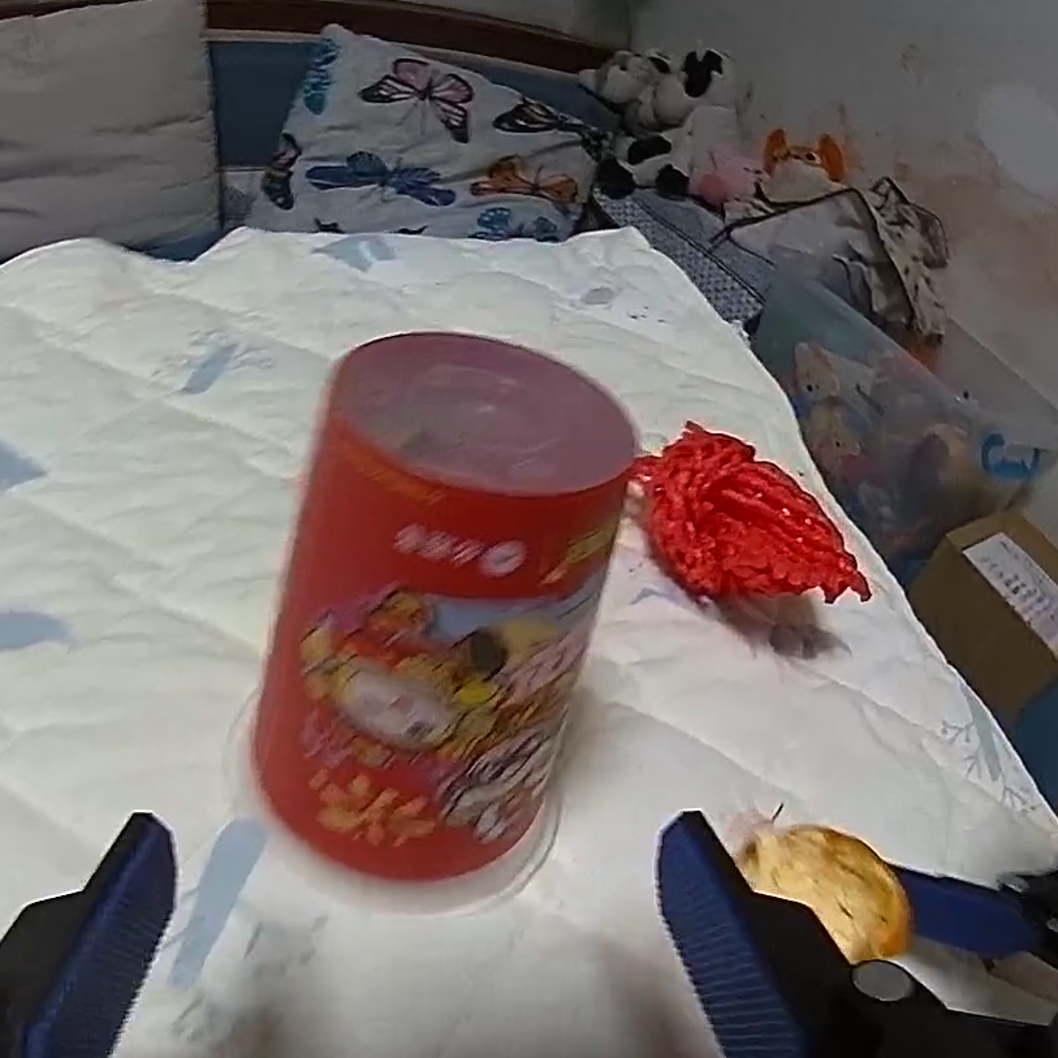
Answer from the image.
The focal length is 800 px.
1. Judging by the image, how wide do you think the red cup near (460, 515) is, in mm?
Best guess: 57 millimeters.
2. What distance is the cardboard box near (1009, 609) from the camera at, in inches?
It's roughly 27.4 inches from the lens.
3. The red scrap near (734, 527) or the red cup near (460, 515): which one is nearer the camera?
That's the red cup.
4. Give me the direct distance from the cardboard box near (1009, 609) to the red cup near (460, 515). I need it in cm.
They're about 86.4 centimeters apart.
